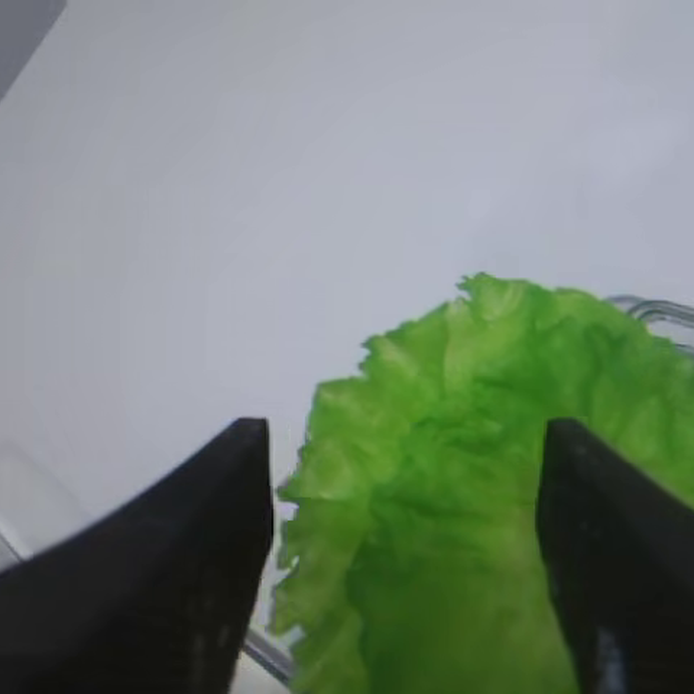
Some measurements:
Is the gap between the fingertips and the bright green ruffled lettuce leaf smaller than 8 cm?
1) Yes 2) No

1

